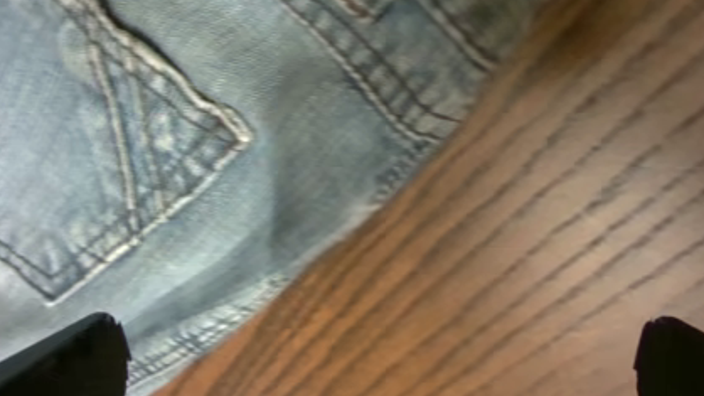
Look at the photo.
Left or right: where is the back pocket relative to the jaws?
(A) left
(B) right
(A) left
What's the approach-axis offset to the back pocket from the fingertips?
(A) 15 centimetres
(B) 26 centimetres
(C) 48 centimetres
(D) 8 centimetres
(D) 8 centimetres
